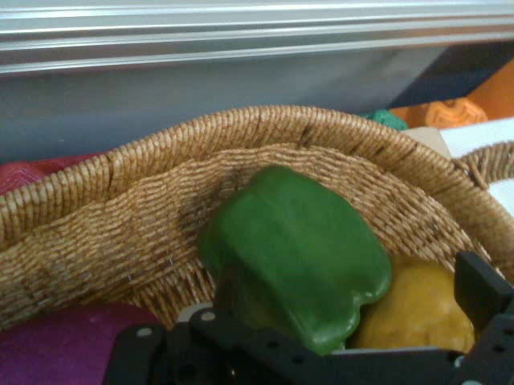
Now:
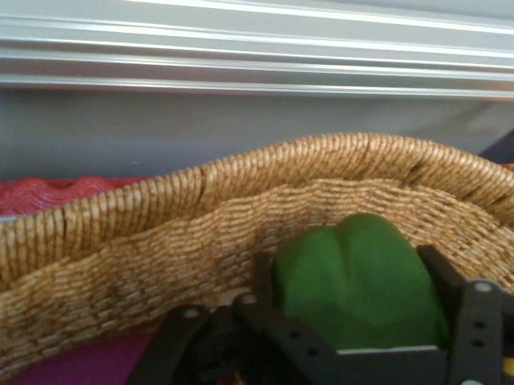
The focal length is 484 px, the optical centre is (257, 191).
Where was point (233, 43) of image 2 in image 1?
[140, 16]
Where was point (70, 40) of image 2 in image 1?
out of view
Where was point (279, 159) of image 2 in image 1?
[180, 139]
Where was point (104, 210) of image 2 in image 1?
[20, 204]
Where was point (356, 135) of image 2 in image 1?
[248, 110]
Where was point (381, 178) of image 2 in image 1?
[278, 143]
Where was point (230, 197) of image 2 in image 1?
[141, 177]
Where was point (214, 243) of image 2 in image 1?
[134, 218]
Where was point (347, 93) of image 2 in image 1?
[260, 55]
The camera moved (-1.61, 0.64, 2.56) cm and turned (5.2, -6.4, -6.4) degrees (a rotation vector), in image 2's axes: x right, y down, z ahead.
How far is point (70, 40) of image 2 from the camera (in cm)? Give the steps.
In image 1: out of view, so can't triangulate
Estimated depth ≈ 34.0 cm
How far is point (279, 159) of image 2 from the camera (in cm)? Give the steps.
In image 1: (180, 139)
Lens distortion: small
Corrected for the turn = (180, 139) rotated by (-5.2, 6.4, 6.4) degrees = (239, 178)
Disparity in x = 239 - 279 = -40 px
Pixels from centre = 239 - 257 = -18 px
Depth = (focal length · move right - pixels from centre · move ahead) / disparity = (484 · (-1.61) - (-18) · 2.56) / (-40) = (-779.24 - (-46.08)) / (-40) = -733.16 / (-40) = 18.3 cm
